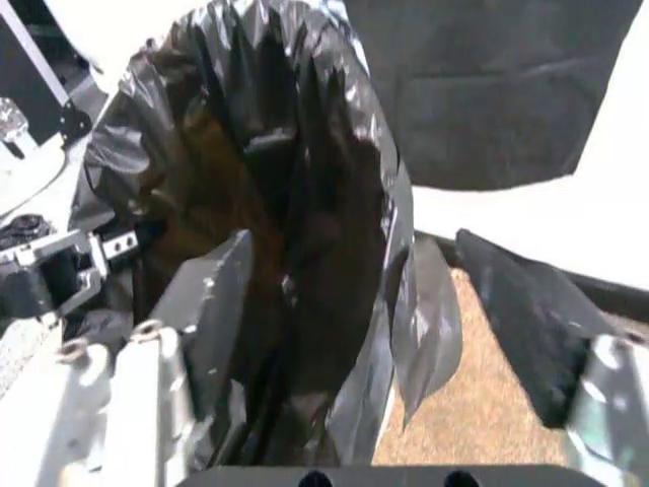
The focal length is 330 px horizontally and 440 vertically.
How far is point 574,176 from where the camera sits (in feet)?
1.407

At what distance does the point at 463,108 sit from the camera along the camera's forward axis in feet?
1.198

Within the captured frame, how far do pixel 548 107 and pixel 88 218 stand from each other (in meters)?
0.446

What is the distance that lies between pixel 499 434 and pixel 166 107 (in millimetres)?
520

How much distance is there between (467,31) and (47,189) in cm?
120.0

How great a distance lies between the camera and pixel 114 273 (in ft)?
0.849

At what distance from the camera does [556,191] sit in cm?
45.3

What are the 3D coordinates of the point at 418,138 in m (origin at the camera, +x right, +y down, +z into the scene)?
(0.120, -0.099, 0.405)

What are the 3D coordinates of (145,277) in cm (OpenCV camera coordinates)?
(-15.0, 2.1, 27.9)

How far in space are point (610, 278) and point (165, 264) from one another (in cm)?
62.1

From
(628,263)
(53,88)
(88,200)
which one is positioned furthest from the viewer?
(53,88)

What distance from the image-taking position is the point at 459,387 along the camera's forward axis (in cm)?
51.2

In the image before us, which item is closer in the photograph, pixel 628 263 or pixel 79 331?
pixel 79 331

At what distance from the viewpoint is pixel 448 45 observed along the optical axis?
0.333m

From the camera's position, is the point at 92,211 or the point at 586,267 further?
the point at 586,267

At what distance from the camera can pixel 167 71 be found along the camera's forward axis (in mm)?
229

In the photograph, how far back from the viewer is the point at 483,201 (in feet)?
1.680

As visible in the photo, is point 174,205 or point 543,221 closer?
point 174,205

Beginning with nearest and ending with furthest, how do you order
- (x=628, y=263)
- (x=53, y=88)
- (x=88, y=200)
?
(x=88, y=200) → (x=628, y=263) → (x=53, y=88)

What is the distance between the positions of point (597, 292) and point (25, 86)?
1.422m

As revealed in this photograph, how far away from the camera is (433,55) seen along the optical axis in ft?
1.127

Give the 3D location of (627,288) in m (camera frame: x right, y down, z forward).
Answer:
(0.469, 0.050, 0.496)

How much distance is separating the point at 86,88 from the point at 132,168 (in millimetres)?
1276
